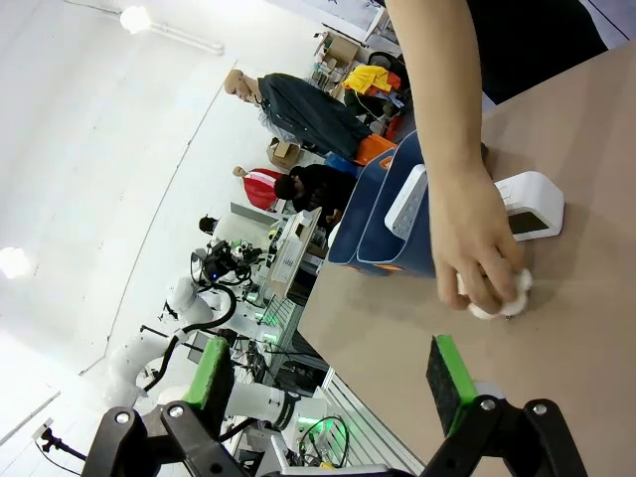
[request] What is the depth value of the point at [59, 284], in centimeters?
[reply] Approx. 325.7 cm
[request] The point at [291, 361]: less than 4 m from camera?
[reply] Yes
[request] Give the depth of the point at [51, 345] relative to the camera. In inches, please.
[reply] Approx. 128.3 in
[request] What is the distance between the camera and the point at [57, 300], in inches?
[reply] Approx. 128.4 in
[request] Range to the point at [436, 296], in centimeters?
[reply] Approx. 55.4 cm
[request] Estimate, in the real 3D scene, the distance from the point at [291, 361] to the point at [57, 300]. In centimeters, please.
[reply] Approx. 288.0 cm
